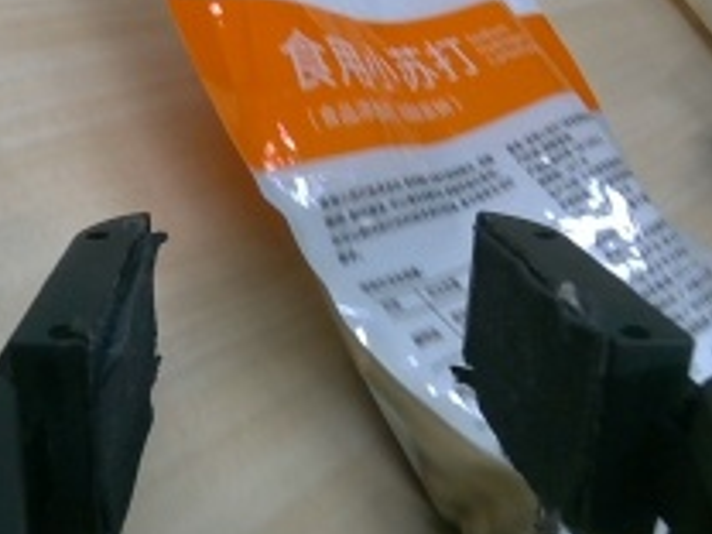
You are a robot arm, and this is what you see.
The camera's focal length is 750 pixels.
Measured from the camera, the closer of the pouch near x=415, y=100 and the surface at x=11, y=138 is the surface at x=11, y=138.
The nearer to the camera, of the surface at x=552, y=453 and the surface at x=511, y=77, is the surface at x=552, y=453.
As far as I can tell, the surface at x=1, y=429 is 5.9 centimeters from the camera.
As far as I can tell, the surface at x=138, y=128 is 14.9 centimeters from the camera.
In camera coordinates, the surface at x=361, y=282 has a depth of 14.2 centimeters.
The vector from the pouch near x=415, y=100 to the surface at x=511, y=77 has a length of 3.8 centimeters.
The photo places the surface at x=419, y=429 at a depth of 14.2 centimeters.
